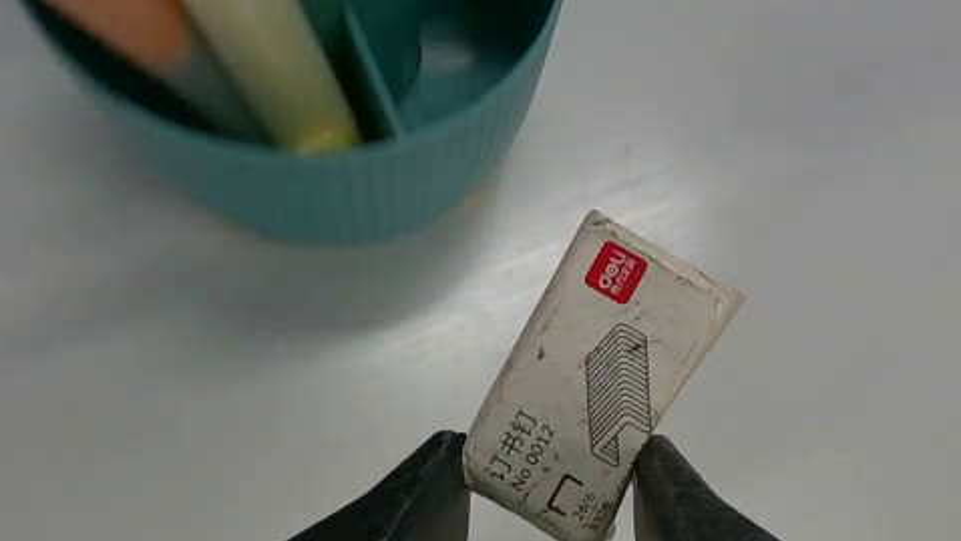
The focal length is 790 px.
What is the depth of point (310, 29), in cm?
19.8
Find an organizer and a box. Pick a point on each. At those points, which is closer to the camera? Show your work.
Organizer: at (437, 61), depth ≈ 29.1 cm
Box: at (624, 322), depth ≈ 13.2 cm
Comparison: 13.2 < 29.1
Answer: box
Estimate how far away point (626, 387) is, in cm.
13.3
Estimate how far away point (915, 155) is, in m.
0.35
